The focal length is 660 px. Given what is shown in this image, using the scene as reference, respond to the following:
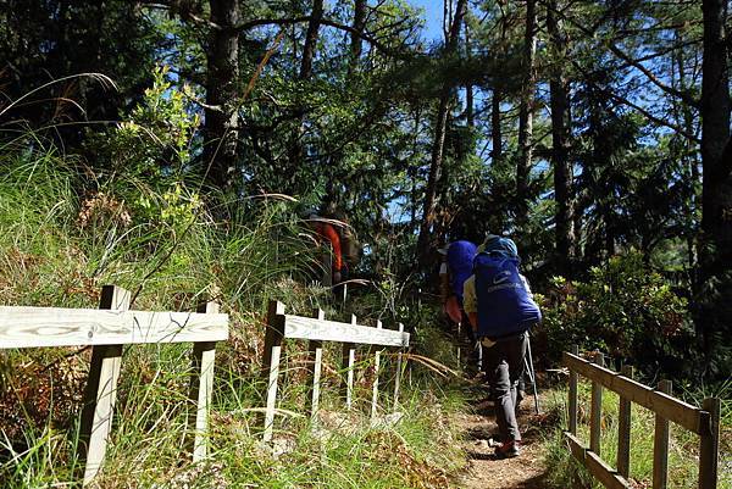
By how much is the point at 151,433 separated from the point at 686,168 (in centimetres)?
1011

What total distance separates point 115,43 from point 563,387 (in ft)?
22.9

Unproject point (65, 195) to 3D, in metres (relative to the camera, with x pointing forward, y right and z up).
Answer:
(4.11, -1.88, 0.30)

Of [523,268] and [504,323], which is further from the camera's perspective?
[523,268]

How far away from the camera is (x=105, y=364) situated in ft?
7.20

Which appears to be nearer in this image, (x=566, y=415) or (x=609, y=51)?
(x=566, y=415)

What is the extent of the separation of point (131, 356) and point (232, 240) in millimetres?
1853

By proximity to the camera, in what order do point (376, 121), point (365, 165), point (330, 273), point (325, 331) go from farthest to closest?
point (365, 165) > point (376, 121) > point (330, 273) > point (325, 331)

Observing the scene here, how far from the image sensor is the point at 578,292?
900 cm

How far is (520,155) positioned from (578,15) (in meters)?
2.95

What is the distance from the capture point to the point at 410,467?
3674 mm

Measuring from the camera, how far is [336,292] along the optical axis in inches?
354

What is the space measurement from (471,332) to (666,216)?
3.82m

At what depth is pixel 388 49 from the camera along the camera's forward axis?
845 centimetres

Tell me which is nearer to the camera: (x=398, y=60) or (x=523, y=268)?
(x=398, y=60)

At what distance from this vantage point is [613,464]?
463 cm

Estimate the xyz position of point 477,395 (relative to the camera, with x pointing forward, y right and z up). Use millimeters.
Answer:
(8109, 1375, -1863)

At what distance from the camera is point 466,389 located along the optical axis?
8070 millimetres

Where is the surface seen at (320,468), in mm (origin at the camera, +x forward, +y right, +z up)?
(2895, -201, -987)

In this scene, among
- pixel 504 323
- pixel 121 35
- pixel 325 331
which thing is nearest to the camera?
pixel 325 331

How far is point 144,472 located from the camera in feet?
7.13

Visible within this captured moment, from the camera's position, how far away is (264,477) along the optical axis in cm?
249

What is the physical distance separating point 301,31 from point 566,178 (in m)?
11.7
